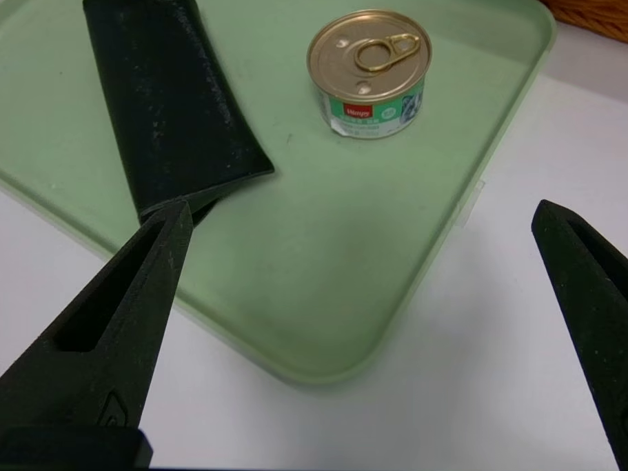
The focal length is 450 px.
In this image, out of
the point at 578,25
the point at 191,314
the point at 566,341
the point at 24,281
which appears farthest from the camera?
the point at 578,25

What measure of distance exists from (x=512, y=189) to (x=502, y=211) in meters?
0.015

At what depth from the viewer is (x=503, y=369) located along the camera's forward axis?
0.196 m

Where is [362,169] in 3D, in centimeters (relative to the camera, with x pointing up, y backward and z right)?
(3.7, -24.9, 2.7)

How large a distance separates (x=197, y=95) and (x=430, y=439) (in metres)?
0.206

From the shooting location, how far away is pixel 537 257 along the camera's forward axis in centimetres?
21.6

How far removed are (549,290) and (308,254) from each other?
0.386 ft

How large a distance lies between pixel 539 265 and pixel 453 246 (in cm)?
4.1

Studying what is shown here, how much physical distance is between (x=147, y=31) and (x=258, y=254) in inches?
6.07

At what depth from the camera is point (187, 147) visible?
0.737 feet

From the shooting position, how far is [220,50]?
0.307m

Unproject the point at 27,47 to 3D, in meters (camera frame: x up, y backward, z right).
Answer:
(0.142, -0.337, -0.216)

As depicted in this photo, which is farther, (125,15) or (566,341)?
(125,15)

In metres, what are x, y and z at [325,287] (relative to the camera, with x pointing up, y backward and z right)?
(-0.026, -0.223, 0.006)

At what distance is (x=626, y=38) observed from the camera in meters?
0.259

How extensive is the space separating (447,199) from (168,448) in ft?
0.593

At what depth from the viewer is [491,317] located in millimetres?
206

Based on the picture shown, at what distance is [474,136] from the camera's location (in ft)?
0.816

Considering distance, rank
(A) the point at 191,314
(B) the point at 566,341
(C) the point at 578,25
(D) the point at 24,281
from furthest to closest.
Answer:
(C) the point at 578,25 → (D) the point at 24,281 → (A) the point at 191,314 → (B) the point at 566,341

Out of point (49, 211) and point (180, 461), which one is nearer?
point (180, 461)

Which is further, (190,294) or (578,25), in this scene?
(578,25)

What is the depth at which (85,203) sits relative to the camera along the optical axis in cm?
26.6

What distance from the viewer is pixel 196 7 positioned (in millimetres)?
300
